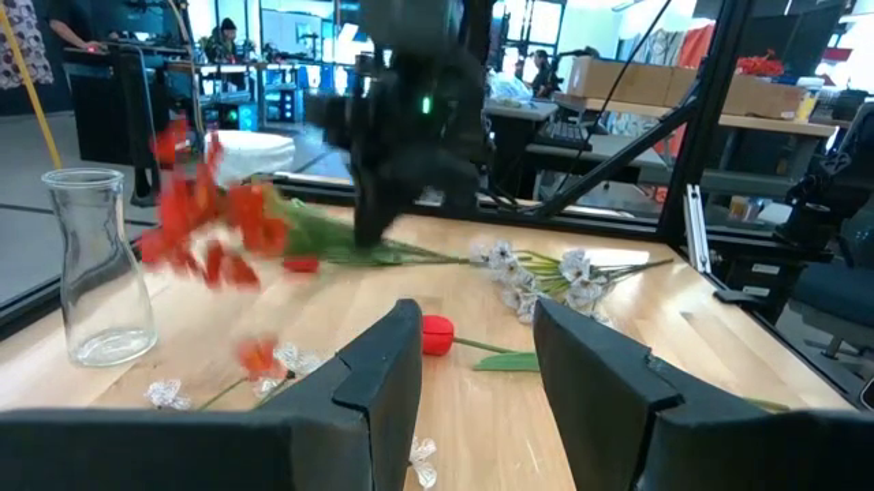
the green stem seen at (243, 379) distance along gripper axis: 192 millimeters
sideways move to the green stem seen at (243, 379): 165 millimeters left
hand-cam up/down offset from the gripper's centerline to the green stem seen at (243, 379): 157 millimeters down
